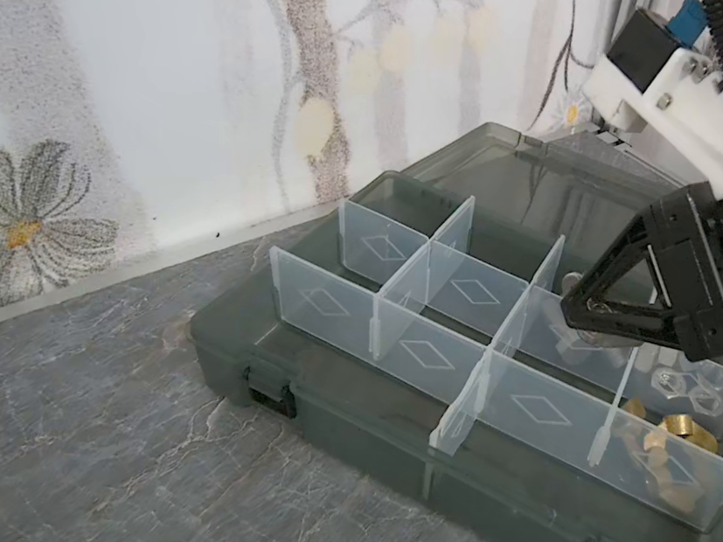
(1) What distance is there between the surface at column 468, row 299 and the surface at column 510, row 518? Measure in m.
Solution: Best guess: 0.152 meters.
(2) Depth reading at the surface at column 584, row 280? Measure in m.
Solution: Maybe 0.279 meters.
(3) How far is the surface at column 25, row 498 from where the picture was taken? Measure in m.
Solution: 0.328 meters from the camera.
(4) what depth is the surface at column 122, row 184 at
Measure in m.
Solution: 0.462 meters.
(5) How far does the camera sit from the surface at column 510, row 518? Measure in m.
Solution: Roughly 0.266 meters from the viewpoint.
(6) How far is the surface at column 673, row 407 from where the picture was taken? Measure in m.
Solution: 0.330 meters or so.
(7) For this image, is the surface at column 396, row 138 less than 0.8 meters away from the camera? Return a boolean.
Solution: true
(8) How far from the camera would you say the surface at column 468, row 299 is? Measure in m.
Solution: 0.388 meters or so.
